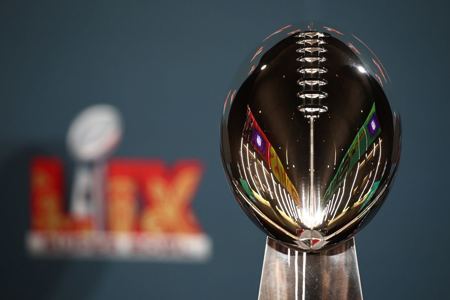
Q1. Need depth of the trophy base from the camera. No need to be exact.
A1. About 26 inches.

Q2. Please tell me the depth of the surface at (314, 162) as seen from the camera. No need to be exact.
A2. It's 23 inches away.

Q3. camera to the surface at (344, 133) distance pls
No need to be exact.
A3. 23 inches, roughly.

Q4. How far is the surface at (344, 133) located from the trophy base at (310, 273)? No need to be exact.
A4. Looks like 6 inches.

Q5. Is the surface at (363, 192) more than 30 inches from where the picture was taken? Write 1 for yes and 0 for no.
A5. 0

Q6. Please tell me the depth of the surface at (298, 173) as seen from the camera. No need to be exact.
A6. Somewhere near 23 inches.

